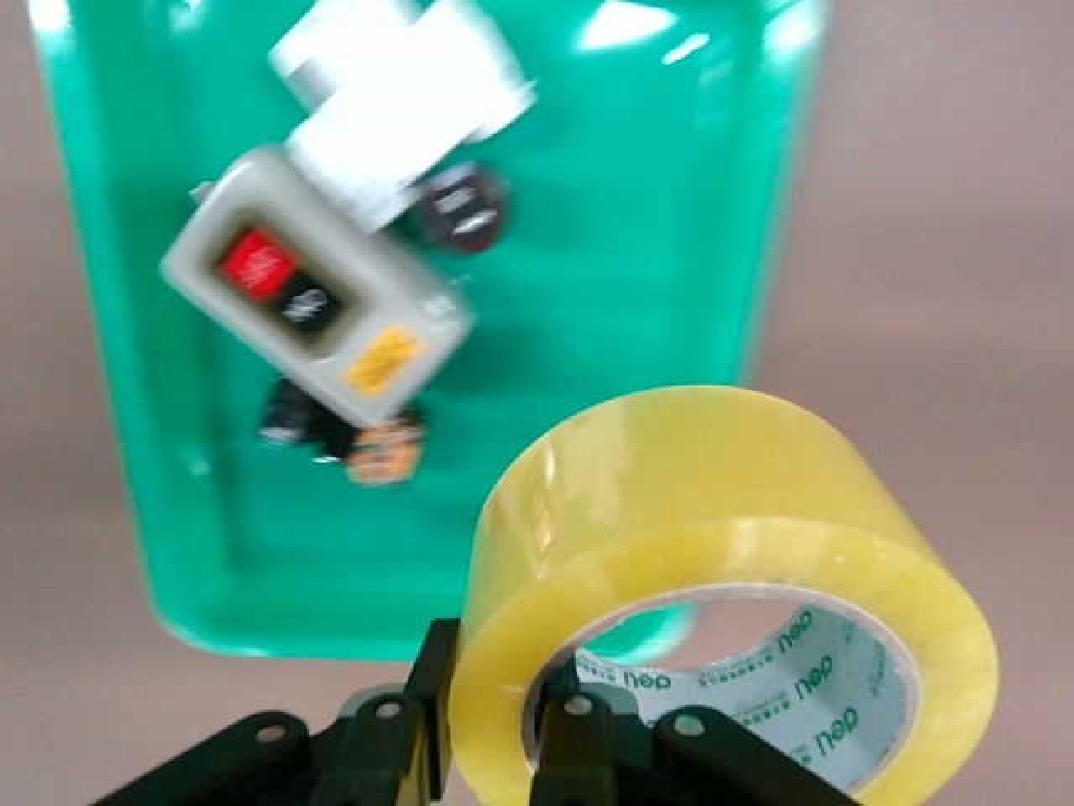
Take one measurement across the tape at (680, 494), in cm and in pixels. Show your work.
Real size ≈ 9.1 cm
Edges: (469, 596), (967, 596)
Apparent size = 967 - 469 = 498 px
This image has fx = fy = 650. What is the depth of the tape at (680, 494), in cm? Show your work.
Depth = focal length · real size / apparent size = 650 · 9.1 / 498 = 11.9 cm
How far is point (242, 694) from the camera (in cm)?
38.4
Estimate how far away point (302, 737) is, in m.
0.11
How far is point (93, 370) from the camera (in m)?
0.30
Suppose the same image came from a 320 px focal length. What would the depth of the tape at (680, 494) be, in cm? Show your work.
Depth = focal length · real size / apparent size = 320 · 9.1 / 498 = 5.8 cm
